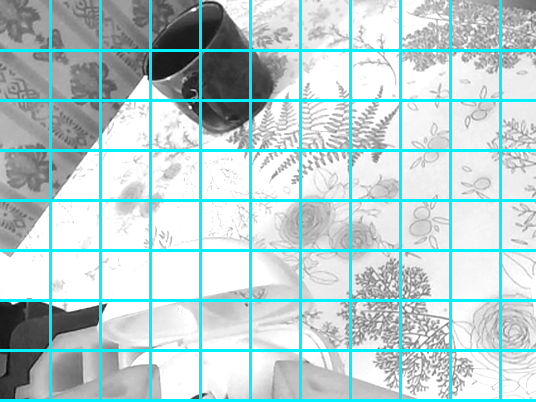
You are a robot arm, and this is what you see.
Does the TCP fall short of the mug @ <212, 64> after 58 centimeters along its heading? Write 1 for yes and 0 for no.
0
